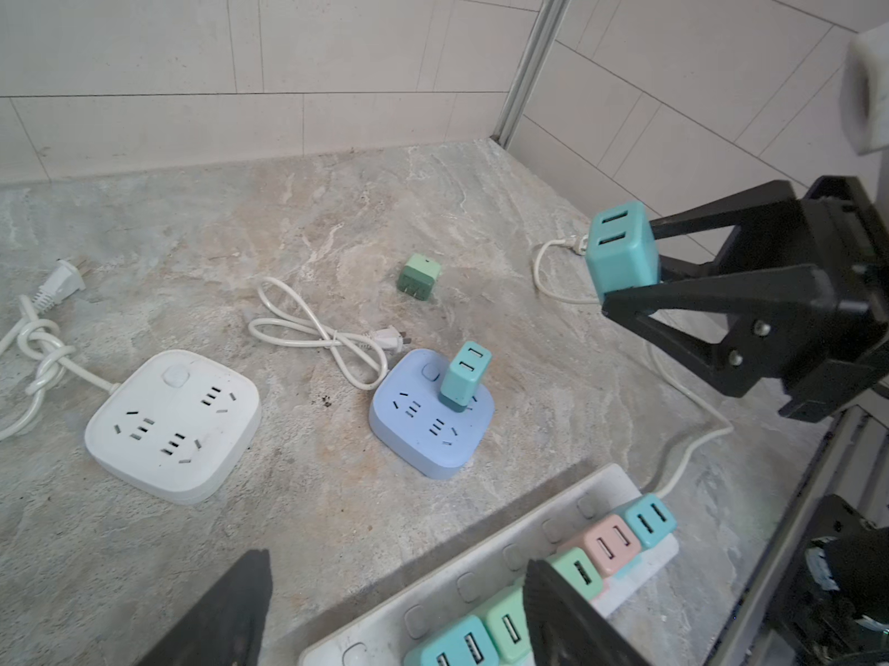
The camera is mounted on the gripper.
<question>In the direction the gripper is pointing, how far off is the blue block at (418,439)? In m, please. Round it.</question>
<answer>0.19 meters.</answer>
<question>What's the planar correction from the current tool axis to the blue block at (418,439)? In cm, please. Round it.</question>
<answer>2 centimeters to the right, 11 centimeters down.</answer>
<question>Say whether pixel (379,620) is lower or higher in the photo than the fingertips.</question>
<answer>Lower.</answer>
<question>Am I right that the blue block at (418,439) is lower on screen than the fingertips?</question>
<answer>No.</answer>
